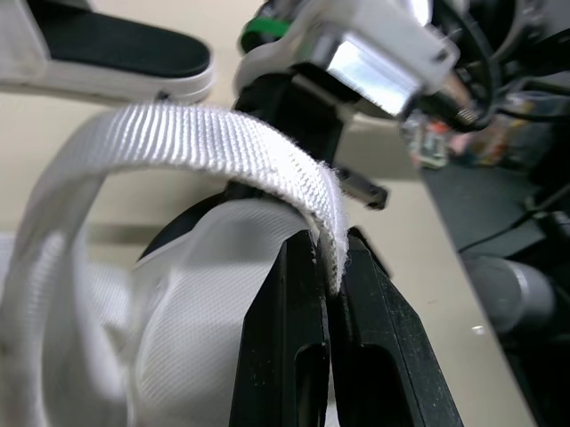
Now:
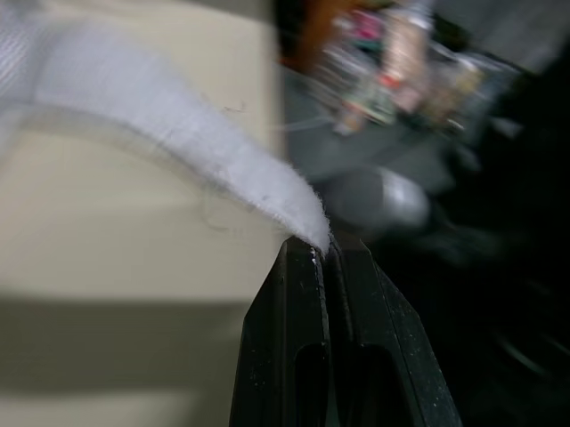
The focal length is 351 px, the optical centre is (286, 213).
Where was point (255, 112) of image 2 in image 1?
[449, 275]
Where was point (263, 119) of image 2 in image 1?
[458, 281]
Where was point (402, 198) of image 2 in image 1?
[527, 287]
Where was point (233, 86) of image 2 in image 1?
[423, 252]
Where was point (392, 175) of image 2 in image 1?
[515, 266]
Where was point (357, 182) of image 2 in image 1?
[480, 274]
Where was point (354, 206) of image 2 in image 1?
[483, 298]
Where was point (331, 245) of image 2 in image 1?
on the gripper
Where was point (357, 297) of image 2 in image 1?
on the gripper
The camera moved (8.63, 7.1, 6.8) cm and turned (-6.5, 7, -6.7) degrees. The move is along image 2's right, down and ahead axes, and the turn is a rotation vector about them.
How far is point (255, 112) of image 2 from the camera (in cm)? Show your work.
Match in image 1: (449, 275)
Lens distortion: small
Corrected for the turn = (449, 275) rotated by (6.5, -7, 6.7) degrees = (392, 248)
Shift in x = 392 − 255 = 137 px
Pixels from centre = 392 − 286 = 106 px
Depth = (focal length × move right − pixels from centre × move ahead) ÷ shift = (351 × 8.63 − 106 × 6.8) ÷ 137 = (3029.13 − 720.8) ÷ 137 = 2308.33 ÷ 137 = 16.8 cm
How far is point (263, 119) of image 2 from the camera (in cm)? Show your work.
Match in image 1: (458, 281)
Lens distortion: small
Corrected for the turn = (458, 281) rotated by (6.5, -7, 6.7) degrees = (399, 254)
Shift in x = 399 − 263 = 136 px
Pixels from centre = 399 − 286 = 113 px
Depth = (focal length × move right − pixels from centre × move ahead) ÷ shift = (351 × 8.63 − 113 × 6.8) ÷ 136 = (3029.13 − 768.4) ÷ 136 = 2260.73 ÷ 136 = 16.6 cm
